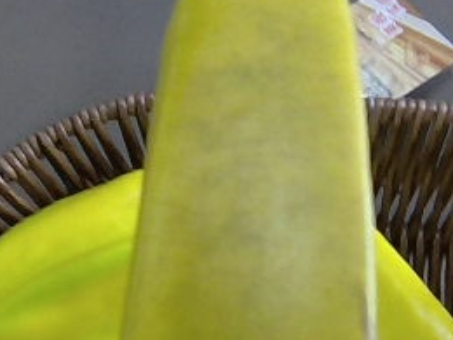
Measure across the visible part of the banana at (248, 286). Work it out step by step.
Real size ≈ 2.4 cm
Edge pixels: (130, 282), (372, 291)
Size in the image = √((372 - 130)² + (291 - 282)²) = 242 px
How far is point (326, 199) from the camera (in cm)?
8.0
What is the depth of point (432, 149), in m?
0.26
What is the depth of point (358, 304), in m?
0.08
